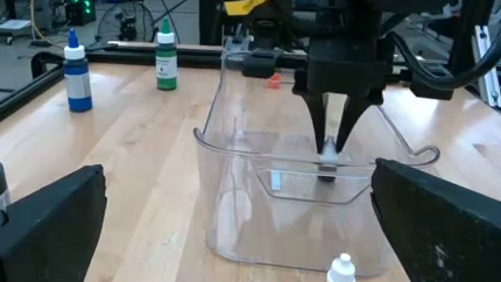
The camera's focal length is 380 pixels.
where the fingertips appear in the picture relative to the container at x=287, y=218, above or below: above
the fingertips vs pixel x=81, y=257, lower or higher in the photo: higher
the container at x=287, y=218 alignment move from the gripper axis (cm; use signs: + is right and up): 5, -12
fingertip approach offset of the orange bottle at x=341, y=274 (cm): 9
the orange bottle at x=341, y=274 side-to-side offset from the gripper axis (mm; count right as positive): 77
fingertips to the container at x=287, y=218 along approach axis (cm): 14
